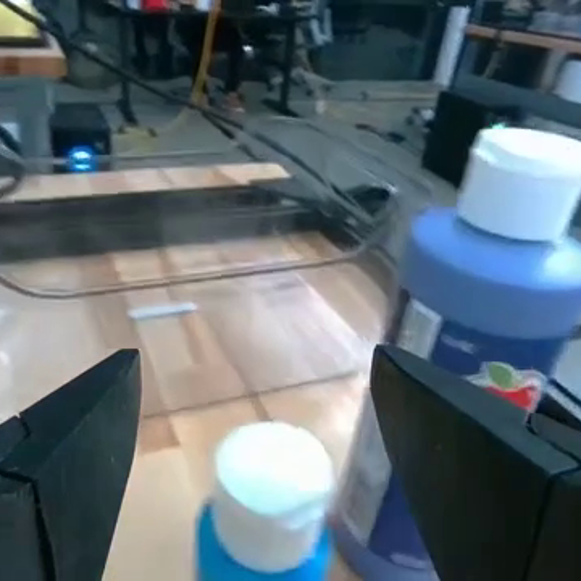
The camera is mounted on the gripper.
### Is the tall blue bottle at (x=496, y=307) to the left of the fingers?
no

### Compared with the tall blue bottle at (x=496, y=307), is the white cap at (x=270, y=486) on the right or the left in the picture?
left

### Compared with the white cap at (x=270, y=486), is the tall blue bottle at (x=496, y=307) down or up in the picture?
up

